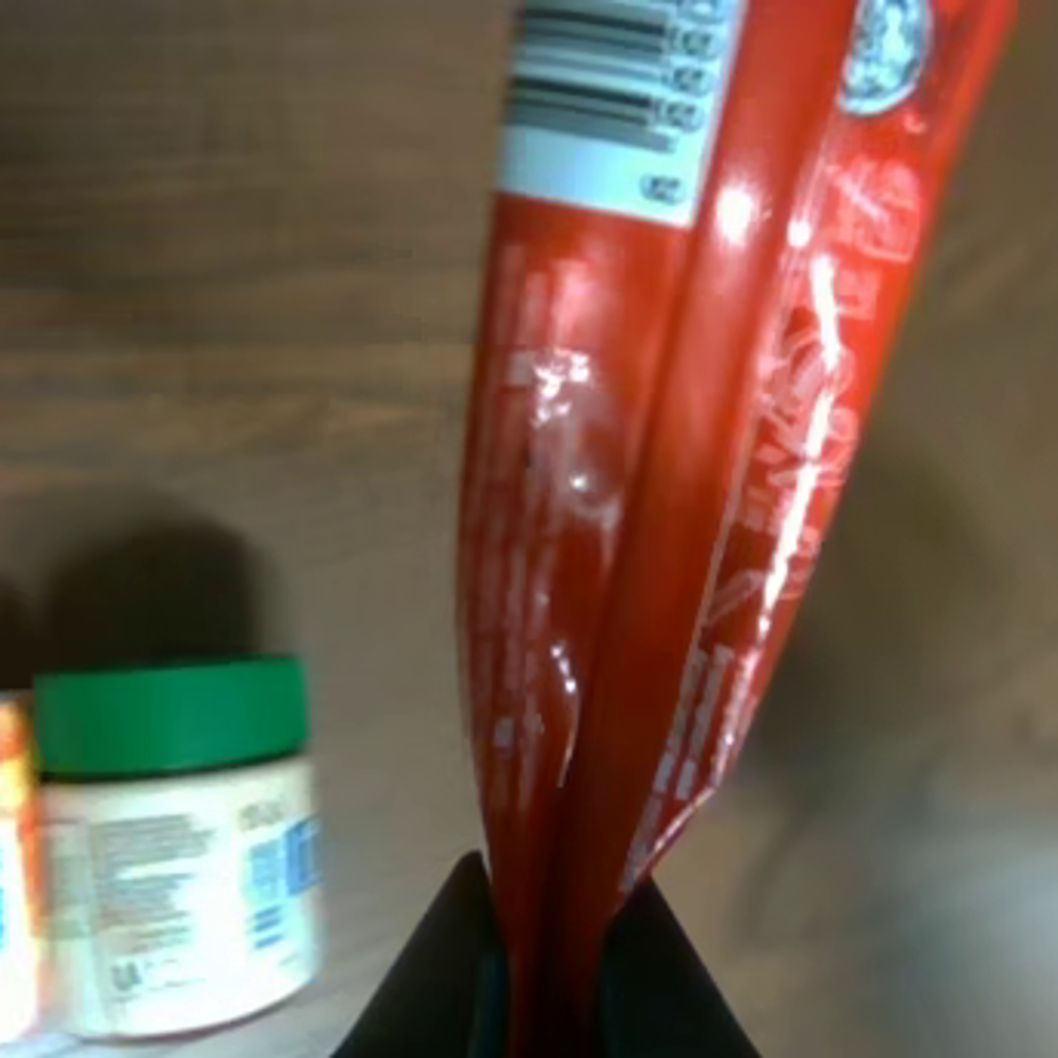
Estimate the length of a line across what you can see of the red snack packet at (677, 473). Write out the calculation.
Actual size ~ 2.7 cm
Endpoints: (474, 401), (822, 525)
Apparent size = sqrt((822 - 474)**2 + (525 - 401)**2) = 369 px
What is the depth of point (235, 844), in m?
0.232
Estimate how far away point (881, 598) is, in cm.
41.9
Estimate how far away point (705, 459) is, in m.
0.072
